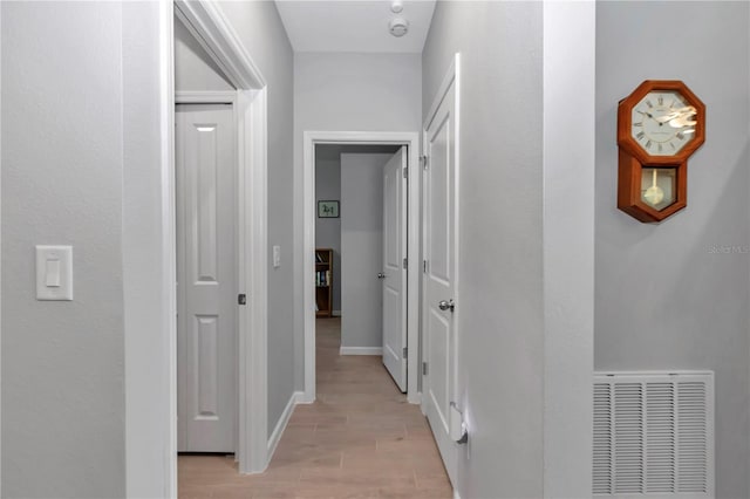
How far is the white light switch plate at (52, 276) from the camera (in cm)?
103.6
